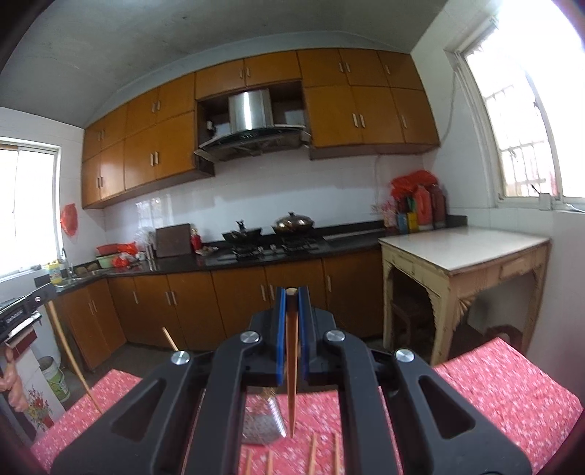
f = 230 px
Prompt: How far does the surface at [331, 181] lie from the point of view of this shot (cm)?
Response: 190

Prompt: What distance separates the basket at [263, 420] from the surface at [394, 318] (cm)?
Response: 113

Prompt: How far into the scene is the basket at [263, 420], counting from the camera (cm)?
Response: 29

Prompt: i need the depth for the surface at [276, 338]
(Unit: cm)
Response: 7

